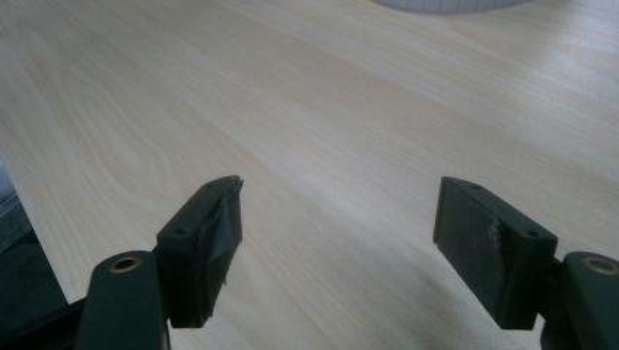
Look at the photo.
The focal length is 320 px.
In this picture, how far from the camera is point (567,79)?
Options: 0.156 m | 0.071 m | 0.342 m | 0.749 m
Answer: 0.156 m
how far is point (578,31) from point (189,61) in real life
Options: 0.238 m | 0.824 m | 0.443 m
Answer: 0.238 m
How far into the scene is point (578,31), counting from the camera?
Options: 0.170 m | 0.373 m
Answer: 0.170 m
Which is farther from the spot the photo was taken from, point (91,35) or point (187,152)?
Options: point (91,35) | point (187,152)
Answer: point (91,35)
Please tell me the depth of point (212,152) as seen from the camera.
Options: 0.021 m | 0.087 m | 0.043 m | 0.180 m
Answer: 0.180 m
